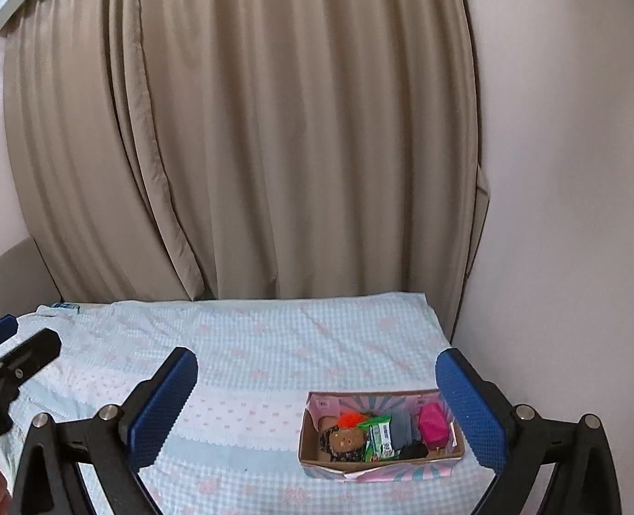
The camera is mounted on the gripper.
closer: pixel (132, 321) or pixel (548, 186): pixel (548, 186)
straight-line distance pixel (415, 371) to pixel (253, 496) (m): 0.483
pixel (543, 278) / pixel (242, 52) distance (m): 0.995
